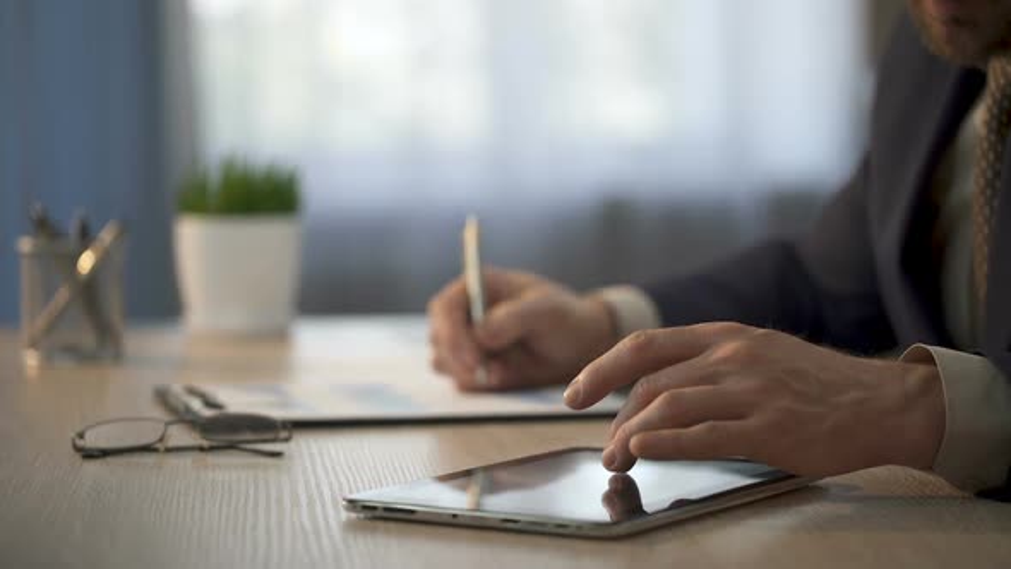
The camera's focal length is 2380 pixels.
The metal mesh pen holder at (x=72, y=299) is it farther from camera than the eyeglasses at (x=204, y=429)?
yes

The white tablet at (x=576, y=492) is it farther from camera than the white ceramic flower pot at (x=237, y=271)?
no

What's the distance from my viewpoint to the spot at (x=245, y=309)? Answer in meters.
2.197 meters

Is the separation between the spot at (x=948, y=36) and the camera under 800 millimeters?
no

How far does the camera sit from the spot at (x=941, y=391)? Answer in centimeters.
139.4 centimeters

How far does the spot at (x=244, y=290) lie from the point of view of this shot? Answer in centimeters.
219.6 centimeters

